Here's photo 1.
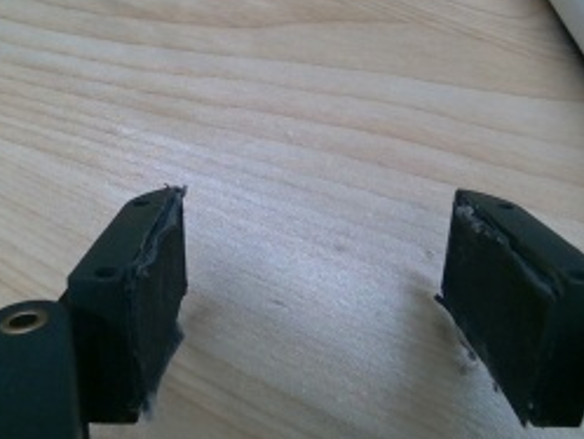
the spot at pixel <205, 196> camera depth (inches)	5
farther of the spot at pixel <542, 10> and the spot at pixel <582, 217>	spot at pixel <542, 10>
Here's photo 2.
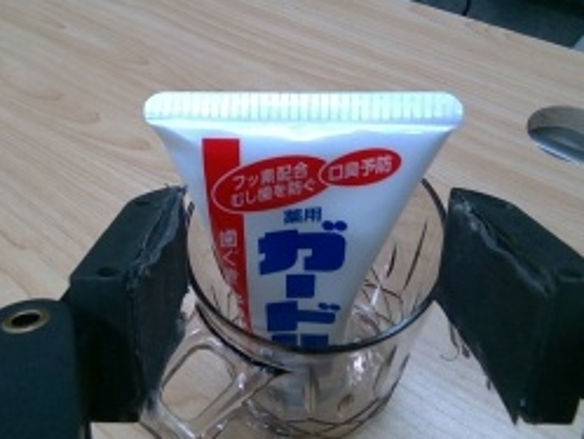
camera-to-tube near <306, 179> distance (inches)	4
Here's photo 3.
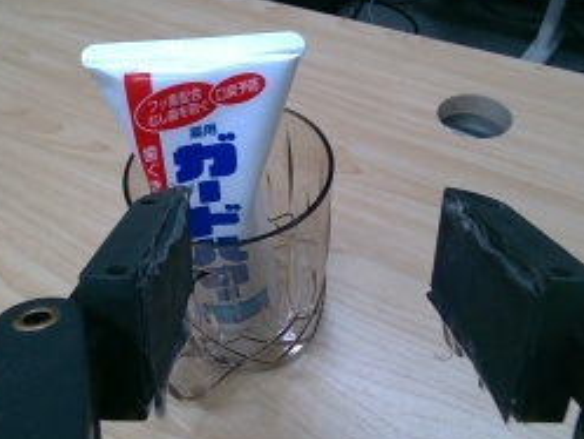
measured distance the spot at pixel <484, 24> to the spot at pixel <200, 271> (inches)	67
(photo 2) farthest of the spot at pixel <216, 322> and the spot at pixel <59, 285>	spot at pixel <59, 285>
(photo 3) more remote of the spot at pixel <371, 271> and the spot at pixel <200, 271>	spot at pixel <371, 271>
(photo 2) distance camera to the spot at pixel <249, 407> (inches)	8
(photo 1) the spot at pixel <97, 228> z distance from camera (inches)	5
